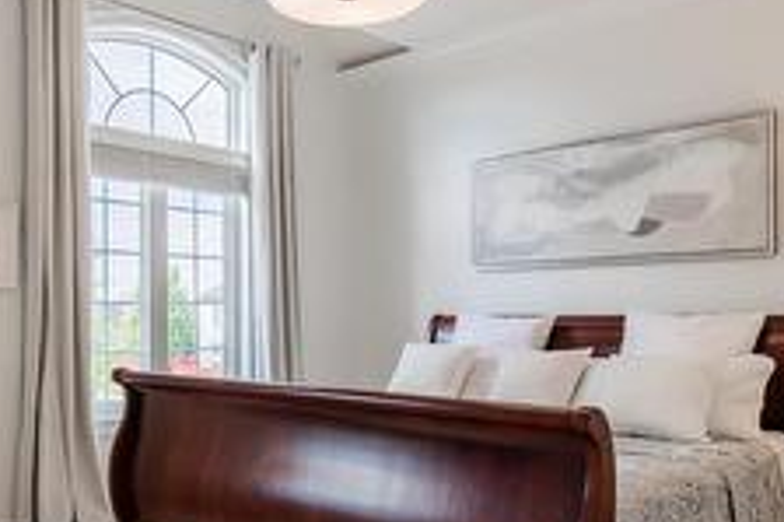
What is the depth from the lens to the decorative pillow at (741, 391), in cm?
333.9
